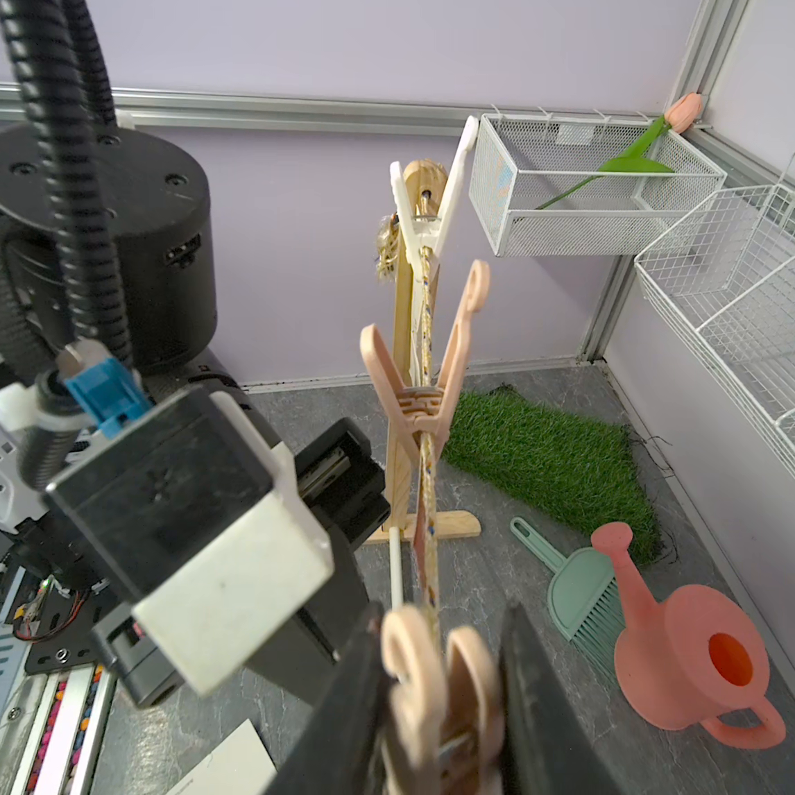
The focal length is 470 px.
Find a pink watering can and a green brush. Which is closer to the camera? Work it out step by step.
Pink watering can: at (693, 663), depth ≈ 40.8 cm
Green brush: at (582, 591), depth ≈ 55.9 cm
Compare the depths: 40.8 < 55.9
Closer to the camera: pink watering can
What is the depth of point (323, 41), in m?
0.535
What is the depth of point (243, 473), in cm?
8.9
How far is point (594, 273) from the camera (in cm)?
80.2
